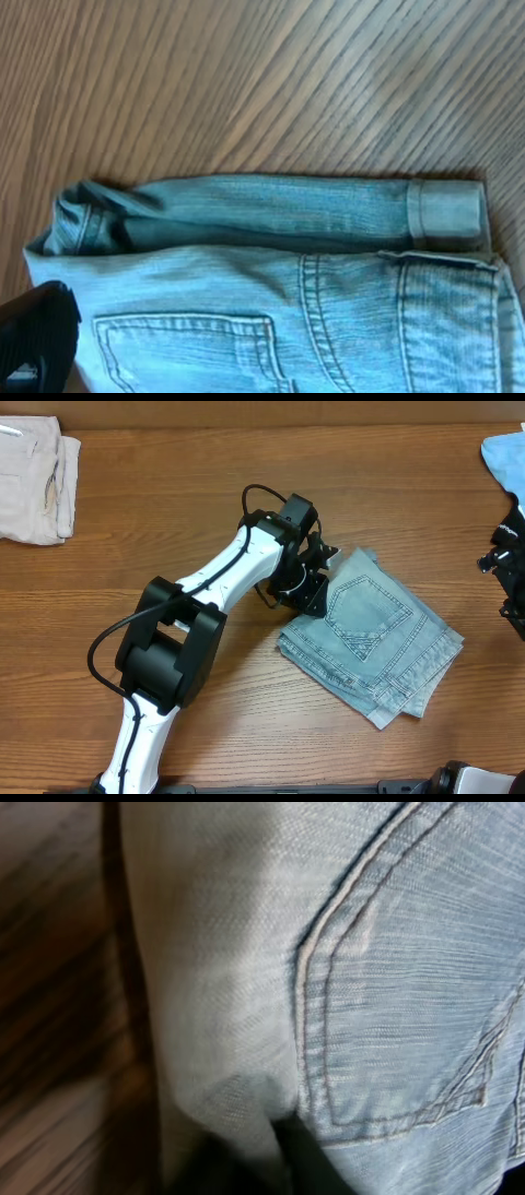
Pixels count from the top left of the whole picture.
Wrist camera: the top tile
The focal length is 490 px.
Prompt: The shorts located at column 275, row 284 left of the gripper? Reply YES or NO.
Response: YES

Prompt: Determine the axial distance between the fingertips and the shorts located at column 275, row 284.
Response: 12.1 cm or so.

